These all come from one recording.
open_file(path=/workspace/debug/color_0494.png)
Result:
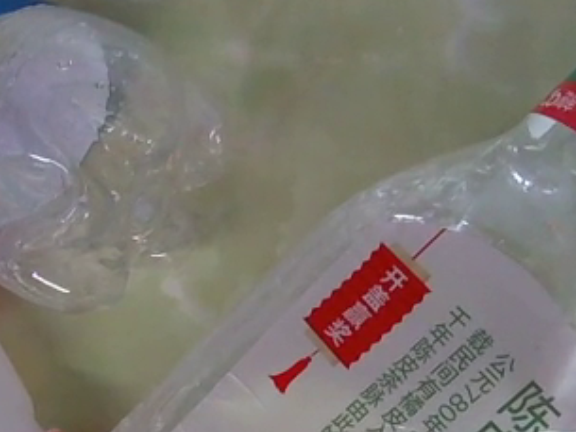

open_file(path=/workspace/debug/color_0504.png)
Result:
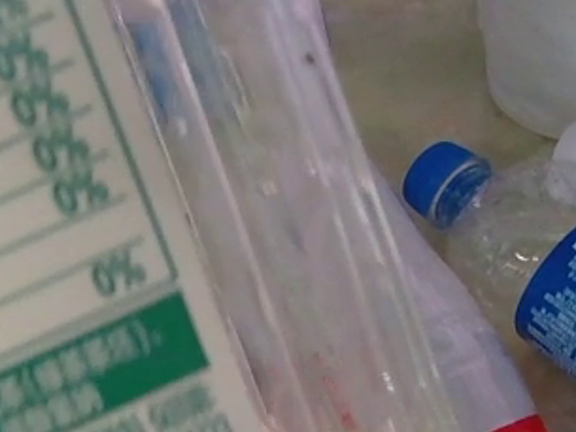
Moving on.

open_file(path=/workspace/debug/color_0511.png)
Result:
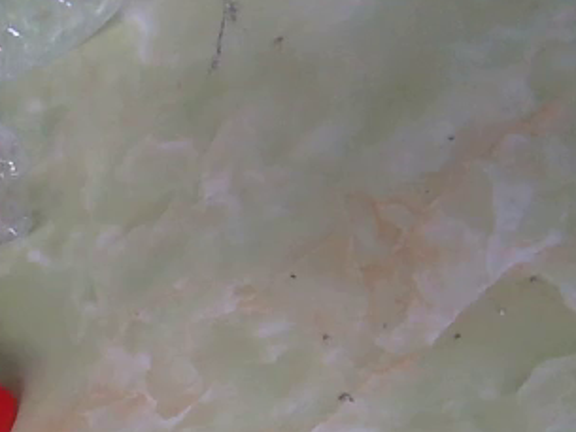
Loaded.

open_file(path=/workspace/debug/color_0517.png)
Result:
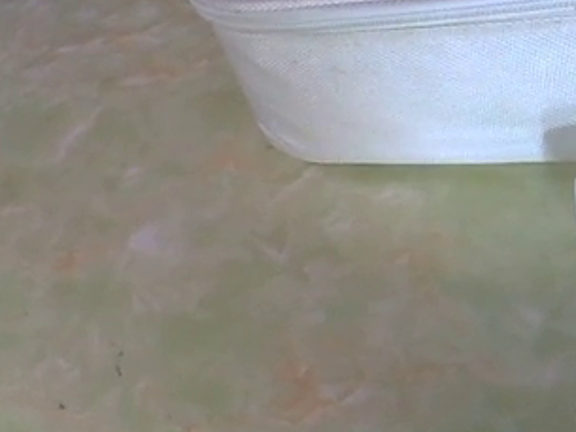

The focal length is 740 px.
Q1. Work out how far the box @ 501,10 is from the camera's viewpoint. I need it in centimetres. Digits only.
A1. 25.5

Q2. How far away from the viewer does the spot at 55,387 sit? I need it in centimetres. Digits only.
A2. 31.9

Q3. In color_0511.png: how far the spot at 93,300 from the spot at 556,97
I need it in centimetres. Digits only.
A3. 16.5

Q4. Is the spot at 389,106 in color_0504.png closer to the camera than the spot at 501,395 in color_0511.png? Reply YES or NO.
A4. NO

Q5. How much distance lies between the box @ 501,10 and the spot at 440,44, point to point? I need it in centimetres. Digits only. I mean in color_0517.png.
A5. 2.4

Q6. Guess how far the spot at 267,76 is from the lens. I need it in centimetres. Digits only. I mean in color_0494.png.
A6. 19.0

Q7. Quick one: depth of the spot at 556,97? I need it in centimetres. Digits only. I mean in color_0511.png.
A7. 21.9

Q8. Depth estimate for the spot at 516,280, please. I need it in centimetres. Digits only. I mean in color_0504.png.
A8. 25.2

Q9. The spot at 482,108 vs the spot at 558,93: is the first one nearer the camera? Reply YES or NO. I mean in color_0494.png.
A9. NO

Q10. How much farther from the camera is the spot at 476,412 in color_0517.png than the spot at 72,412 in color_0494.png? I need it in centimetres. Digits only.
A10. 7.1

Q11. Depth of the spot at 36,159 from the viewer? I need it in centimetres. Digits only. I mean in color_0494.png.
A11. 14.8

